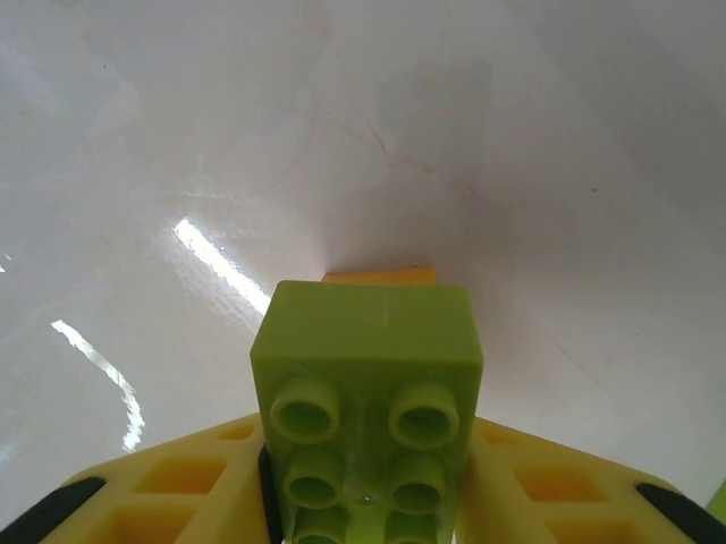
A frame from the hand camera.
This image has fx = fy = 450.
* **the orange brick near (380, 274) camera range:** 4.9 inches.
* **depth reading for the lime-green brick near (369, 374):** 2.6 inches.
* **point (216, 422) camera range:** 6.0 inches.
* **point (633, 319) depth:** 4.8 inches.
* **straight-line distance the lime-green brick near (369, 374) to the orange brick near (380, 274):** 2.4 inches.
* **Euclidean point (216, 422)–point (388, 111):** 4.5 inches.
